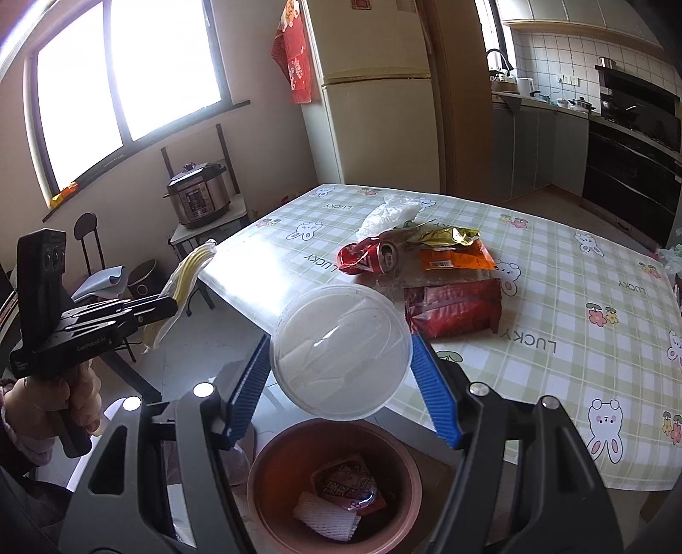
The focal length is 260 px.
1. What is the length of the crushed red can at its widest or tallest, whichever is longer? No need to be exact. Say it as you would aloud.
Ten centimetres.
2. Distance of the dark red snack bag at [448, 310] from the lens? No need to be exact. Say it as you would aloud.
Thirty-four centimetres.
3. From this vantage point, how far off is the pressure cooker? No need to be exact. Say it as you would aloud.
Ninety-five centimetres.
